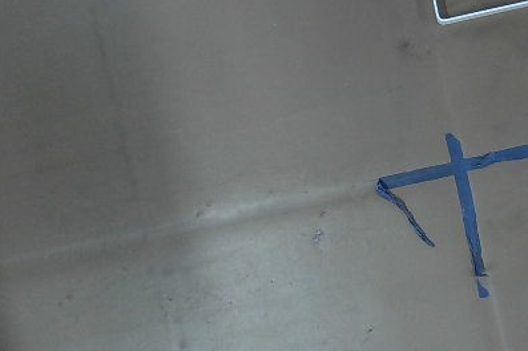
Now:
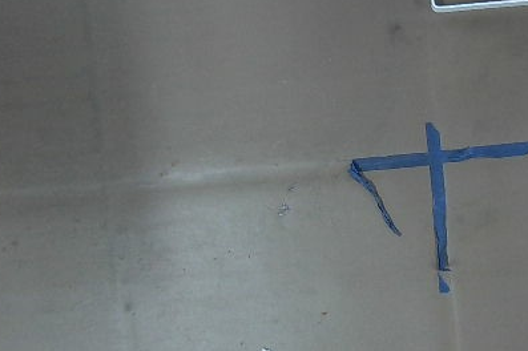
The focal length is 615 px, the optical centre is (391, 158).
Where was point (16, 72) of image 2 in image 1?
[50, 134]
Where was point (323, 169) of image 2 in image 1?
[352, 191]
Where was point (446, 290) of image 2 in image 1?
[485, 295]
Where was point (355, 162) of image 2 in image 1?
[382, 181]
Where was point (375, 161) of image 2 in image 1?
[401, 177]
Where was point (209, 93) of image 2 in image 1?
[233, 132]
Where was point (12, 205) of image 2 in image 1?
[62, 261]
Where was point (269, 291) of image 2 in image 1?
[314, 315]
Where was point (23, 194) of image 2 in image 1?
[71, 249]
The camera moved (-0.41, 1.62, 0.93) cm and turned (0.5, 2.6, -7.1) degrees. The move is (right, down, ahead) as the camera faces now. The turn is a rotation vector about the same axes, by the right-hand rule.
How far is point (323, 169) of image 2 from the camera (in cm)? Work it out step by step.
Same point in image 1: (352, 191)
Lens distortion: small
With the camera's turn undone = (352, 191) rotated by (-0.5, -2.6, 7.1) degrees = (320, 190)
Disparity in y = 190 − 169 = 21 px
Pixels from centre = 190 − 158 = 32 px
Depth = (focal length × move down − pixels from centre × move ahead) ÷ disparity = (615 × 1.62 − 32 × 0.93) ÷ 21 = (996.3 − 29.76) ÷ 21 = 966.54 ÷ 21 = 46.0 cm
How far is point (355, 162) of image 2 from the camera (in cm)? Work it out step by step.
Same point in image 1: (382, 181)
Lens distortion: small
With the camera's turn undone = (382, 181) rotated by (-0.5, -2.6, 7.1) degrees = (351, 183)
Disparity in y = 183 − 162 = 21 px
Pixels from centre = 183 − 158 = 25 px
Depth = (focal length × move down − pixels from centre × move ahead) ÷ disparity = (615 × 1.62 − 25 × 0.93) ÷ 21 = (996.3 − 23.25) ÷ 21 = 973.05 ÷ 21 = 46.3 cm
